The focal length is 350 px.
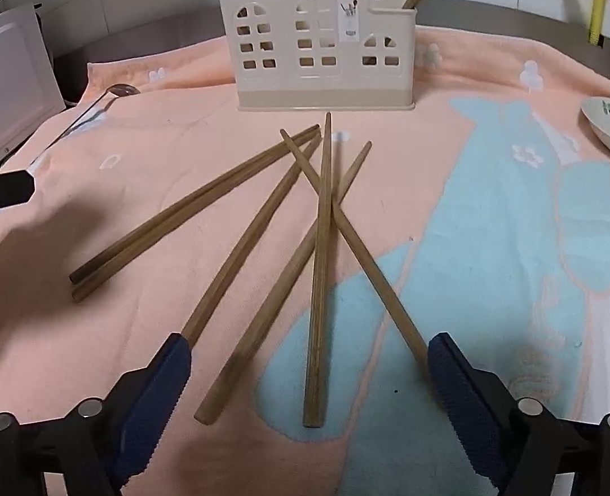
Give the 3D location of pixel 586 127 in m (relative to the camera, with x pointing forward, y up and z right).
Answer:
(0.289, 0.140, 0.329)

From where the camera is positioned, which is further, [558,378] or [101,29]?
[101,29]

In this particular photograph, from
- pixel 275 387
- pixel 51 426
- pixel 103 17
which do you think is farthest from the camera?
pixel 103 17

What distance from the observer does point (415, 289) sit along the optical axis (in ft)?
0.553

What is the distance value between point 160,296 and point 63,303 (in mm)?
74

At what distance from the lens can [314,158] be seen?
0.883 feet

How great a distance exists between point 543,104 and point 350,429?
432 mm

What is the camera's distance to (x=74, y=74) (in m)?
0.506

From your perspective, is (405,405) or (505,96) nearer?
(405,405)

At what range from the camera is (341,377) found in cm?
14.0

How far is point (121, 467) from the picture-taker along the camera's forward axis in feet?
0.185

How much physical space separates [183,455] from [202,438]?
0.037ft

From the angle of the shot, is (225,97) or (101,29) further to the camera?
(101,29)

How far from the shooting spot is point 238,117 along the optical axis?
345 millimetres

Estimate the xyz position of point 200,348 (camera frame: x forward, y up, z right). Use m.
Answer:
(0.155, -0.048, -0.049)

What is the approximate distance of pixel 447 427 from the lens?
117mm

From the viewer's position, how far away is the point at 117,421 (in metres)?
0.064

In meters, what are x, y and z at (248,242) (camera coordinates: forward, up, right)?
(0.201, 0.003, -0.033)

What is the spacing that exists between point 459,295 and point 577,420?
0.089 metres

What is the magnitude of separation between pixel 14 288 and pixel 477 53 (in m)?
0.543

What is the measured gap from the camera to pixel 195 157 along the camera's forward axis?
0.290 m

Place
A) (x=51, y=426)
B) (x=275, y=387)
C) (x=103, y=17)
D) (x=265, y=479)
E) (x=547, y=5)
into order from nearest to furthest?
(x=51, y=426), (x=265, y=479), (x=275, y=387), (x=547, y=5), (x=103, y=17)

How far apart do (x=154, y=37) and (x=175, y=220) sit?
41.0 cm
